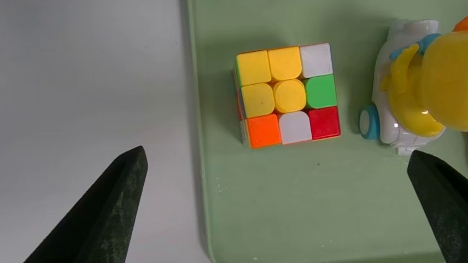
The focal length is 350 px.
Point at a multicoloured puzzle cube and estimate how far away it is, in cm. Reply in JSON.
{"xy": [285, 80], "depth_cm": 20.6}
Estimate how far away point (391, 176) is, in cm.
27.8
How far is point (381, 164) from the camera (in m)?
0.275
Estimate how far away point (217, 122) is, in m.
0.260
